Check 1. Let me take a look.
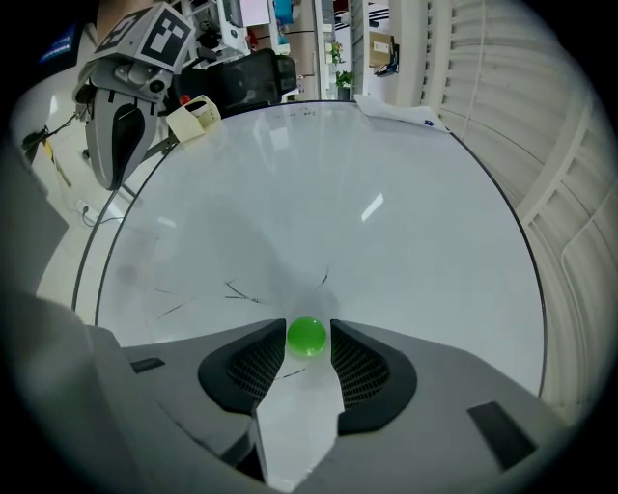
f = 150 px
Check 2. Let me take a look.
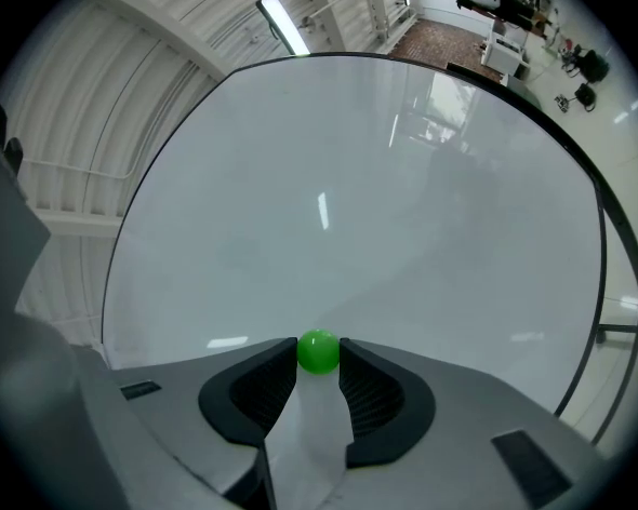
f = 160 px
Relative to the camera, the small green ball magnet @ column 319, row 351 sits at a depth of 10.0 cm.
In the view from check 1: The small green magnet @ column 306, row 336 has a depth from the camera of 10.7 cm.
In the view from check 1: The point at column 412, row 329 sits 10.5 cm from the camera.
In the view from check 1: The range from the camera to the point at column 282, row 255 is 14.2 cm.
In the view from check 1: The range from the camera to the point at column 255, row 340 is 7.3 cm.
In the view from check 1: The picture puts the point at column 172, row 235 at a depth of 16.6 cm.
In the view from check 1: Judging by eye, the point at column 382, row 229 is 14.6 cm from the camera.
